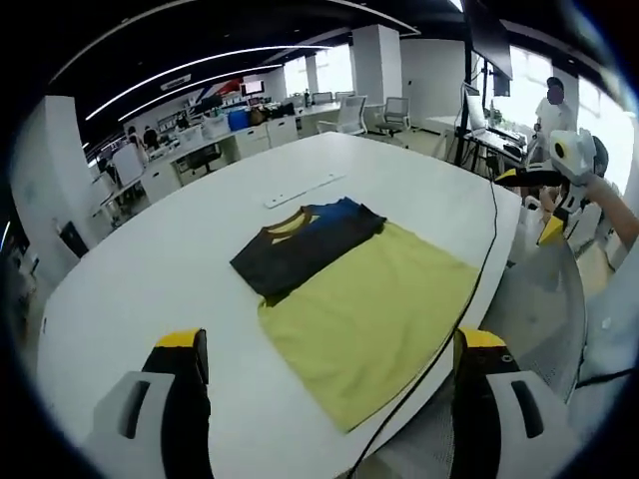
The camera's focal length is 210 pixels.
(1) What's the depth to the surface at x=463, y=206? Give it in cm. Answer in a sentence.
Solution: From where the picture was taken, the surface at x=463, y=206 is about 52.0 centimetres away.
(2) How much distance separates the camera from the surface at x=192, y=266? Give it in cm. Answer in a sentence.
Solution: From the lens, the surface at x=192, y=266 is about 43.0 centimetres away.
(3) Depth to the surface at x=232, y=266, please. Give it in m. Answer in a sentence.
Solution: Measured from the camera, the surface at x=232, y=266 is 0.421 metres away.
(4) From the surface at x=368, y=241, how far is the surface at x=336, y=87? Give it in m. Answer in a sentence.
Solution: Between the surface at x=368, y=241 and the surface at x=336, y=87, the distance is 6.335 metres.
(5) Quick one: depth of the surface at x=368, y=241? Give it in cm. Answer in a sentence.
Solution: From where the picture was taken, the surface at x=368, y=241 is about 44.1 centimetres away.
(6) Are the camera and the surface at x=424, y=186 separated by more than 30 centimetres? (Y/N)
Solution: Y
